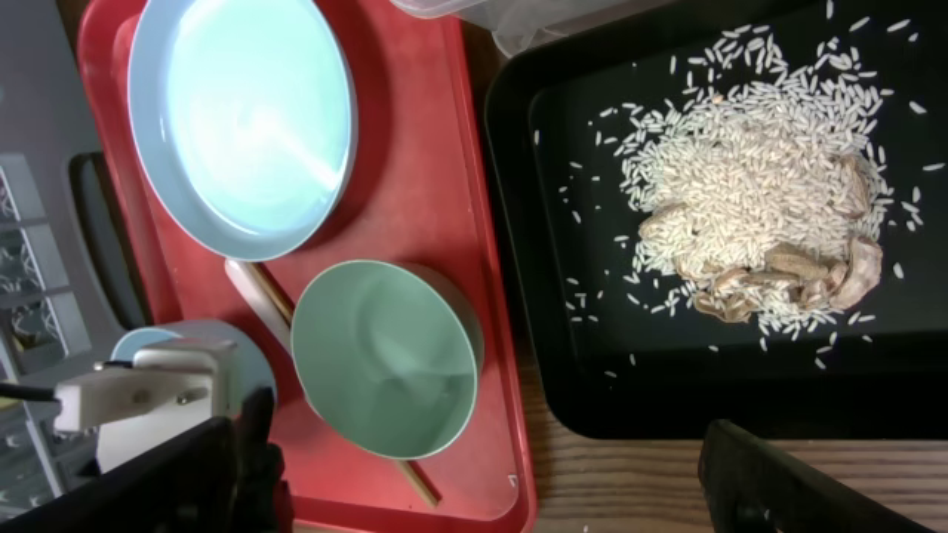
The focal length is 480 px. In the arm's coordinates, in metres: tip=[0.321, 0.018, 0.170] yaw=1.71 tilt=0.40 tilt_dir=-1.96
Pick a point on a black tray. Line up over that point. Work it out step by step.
Black tray: pixel (870, 399)
Where the gripper would land: (586, 261)
Gap right in the picture ≈ 0.130 m
Gap up in the picture ≈ -0.051 m
Picture right, in the arm's axes = (cos(yaw), sin(yaw)) = (cos(1.71), sin(1.71)) = (-0.139, 0.990)
Picture up, in the arm's axes = (-sin(yaw), cos(yaw)) = (-0.990, -0.139)
Move = gap right × picture right + gap up × picture up = 0.130 × (-0.139, 0.990) + (-0.051) × (-0.990, -0.139) = (0.032, 0.136) m
Target = tip + move = (0.321, 0.018) + (0.032, 0.136) = (0.353, 0.154) m
Length of the move = √(0.032² + 0.136²) = 0.140 m
Lined up before moving (within 0.02 m)? 0.140 ≥ 0.02, so no
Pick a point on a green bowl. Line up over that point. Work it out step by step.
Green bowl: pixel (387, 335)
Where the gripper would land: (586, 261)
Gap right in the picture ≈ -0.125 m
Gap up in the picture ≈ -0.061 m
Picture right, in the arm's axes = (cos(yaw), sin(yaw)) = (cos(1.71), sin(1.71)) = (-0.139, 0.990)
Picture up, in the arm's axes = (-sin(yaw), cos(yaw)) = (-0.990, -0.139)
Move = gap right × picture right + gap up × picture up = -0.125 × (-0.139, 0.990) + (-0.061) × (-0.990, -0.139) = (0.078, -0.115) m
Target = tip + move = (0.321, 0.018) + (0.078, -0.115) = (0.399, -0.097) m
Length of the move = √(0.078² + (-0.115)²) = 0.139 m
Lined up before moving (within 0.02 m)? 0.139 ≥ 0.02, so no
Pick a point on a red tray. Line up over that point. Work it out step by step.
Red tray: pixel (412, 212)
Where the gripper would land: (586, 261)
Gap right in the picture ≈ -0.105 m
Gap up in the picture ≈ 0.021 m
Picture right, in the arm's axes = (cos(yaw), sin(yaw)) = (cos(1.71), sin(1.71)) = (-0.139, 0.990)
Picture up, in the arm's axes = (-sin(yaw), cos(yaw)) = (-0.990, -0.139)
Move = gap right × picture right + gap up × picture up = -0.105 × (-0.139, 0.990) + 0.021 × (-0.990, -0.139) = (-0.006, -0.107) m
Target = tip + move = (0.321, 0.018) + (-0.006, -0.107) = (0.315, -0.089) m
Length of the move = √((-0.006)² + (-0.107)²) = 0.107 m
Lined up before moving (within 0.02 m)? 0.107 ≥ 0.02, so no
